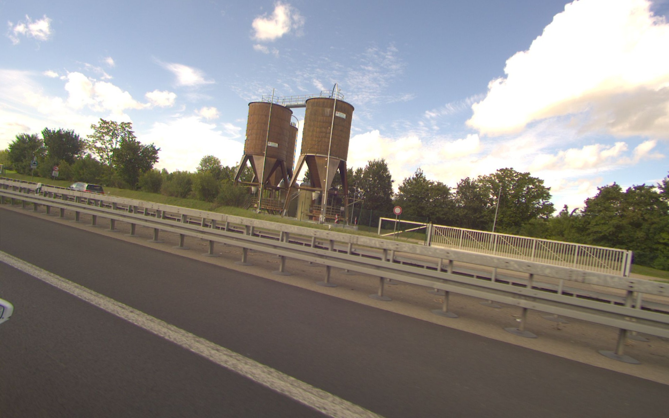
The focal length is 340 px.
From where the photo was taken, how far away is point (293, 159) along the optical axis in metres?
61.7

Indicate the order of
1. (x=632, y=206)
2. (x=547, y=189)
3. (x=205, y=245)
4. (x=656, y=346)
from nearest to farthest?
(x=656, y=346), (x=205, y=245), (x=632, y=206), (x=547, y=189)

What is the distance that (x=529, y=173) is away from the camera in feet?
144

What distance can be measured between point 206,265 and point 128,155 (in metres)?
46.4

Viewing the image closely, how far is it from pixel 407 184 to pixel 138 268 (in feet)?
160

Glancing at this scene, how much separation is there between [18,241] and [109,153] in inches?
2169

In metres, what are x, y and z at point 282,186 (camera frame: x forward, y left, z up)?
(53.89, 8.48, 4.81)

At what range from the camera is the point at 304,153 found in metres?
43.8

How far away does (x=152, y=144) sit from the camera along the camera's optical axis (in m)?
47.0

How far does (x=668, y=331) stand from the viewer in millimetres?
4695

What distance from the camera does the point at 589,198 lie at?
39487mm

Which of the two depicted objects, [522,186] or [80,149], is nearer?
[522,186]

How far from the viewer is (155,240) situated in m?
11.2

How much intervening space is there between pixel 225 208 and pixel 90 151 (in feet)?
97.5

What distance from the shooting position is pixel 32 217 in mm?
13665

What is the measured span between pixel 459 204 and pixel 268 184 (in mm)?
28029

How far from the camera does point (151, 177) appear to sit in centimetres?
4485

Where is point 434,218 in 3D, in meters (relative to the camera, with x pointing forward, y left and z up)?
(52.30, -14.95, 0.05)

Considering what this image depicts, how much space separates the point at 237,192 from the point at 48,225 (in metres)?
25.5

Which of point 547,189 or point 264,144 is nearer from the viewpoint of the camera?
point 547,189

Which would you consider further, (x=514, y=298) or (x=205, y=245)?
(x=205, y=245)

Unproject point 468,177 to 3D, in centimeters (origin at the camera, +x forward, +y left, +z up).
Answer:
(4772, -1832, 546)

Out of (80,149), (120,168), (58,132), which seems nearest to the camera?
(120,168)
